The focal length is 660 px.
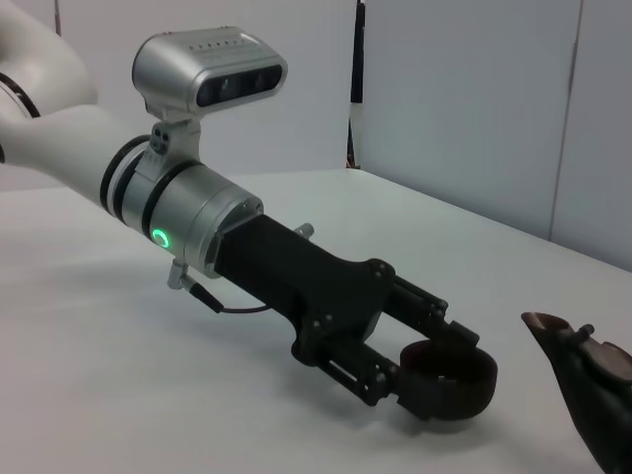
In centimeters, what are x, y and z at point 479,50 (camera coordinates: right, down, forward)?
(18.8, -21.5, 76.4)

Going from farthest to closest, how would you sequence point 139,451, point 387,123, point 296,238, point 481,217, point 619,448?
point 387,123
point 481,217
point 296,238
point 139,451
point 619,448

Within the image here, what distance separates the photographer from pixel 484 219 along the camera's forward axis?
77.4cm

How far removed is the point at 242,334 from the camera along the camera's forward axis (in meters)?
0.460

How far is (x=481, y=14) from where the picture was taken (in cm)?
75.1

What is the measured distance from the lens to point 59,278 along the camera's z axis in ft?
1.788

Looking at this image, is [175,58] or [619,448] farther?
[175,58]

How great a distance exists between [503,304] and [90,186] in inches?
12.88

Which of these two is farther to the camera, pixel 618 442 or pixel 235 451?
pixel 235 451

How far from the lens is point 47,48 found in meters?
0.421

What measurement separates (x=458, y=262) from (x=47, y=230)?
402mm

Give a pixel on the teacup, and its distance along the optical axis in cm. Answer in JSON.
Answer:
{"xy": [446, 377], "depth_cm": 36.2}

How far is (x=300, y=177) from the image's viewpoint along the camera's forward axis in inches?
37.24

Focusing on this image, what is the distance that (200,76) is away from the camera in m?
0.332

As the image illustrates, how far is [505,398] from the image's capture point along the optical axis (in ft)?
1.300

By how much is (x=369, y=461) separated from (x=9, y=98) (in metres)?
0.294

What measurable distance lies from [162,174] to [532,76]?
0.469m

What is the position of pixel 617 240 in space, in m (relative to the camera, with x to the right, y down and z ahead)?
(0.287, 0.003, 0.638)
